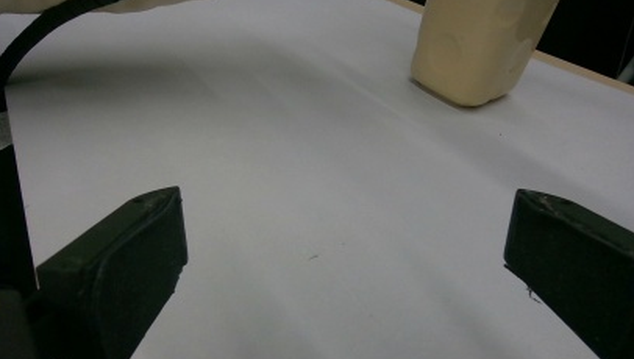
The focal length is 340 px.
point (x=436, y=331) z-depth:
16 cm
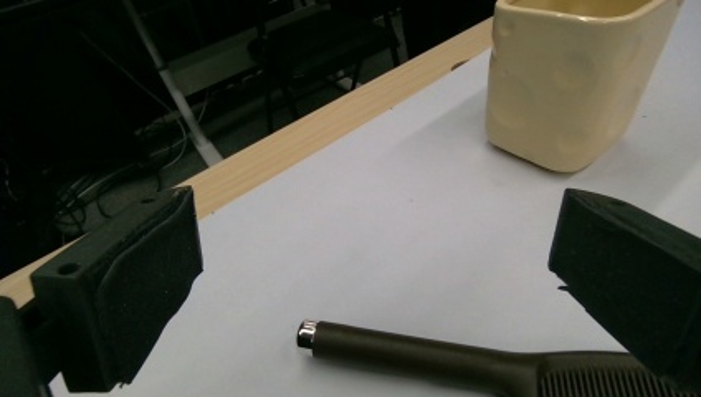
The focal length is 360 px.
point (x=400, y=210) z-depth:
26 cm
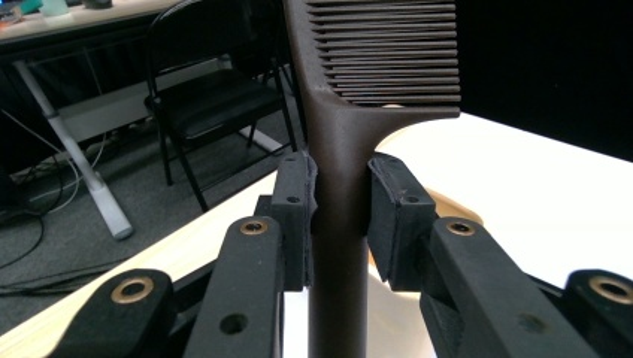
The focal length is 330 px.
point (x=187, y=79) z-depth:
142 cm
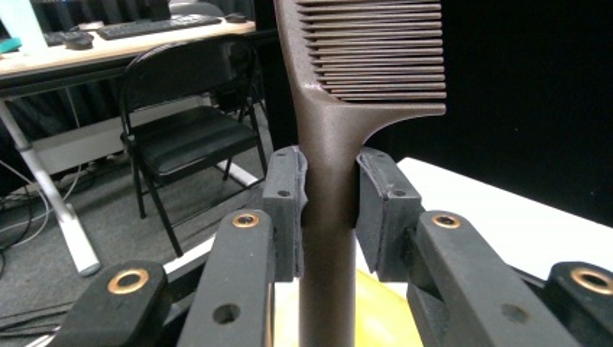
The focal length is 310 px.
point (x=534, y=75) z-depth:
89 cm
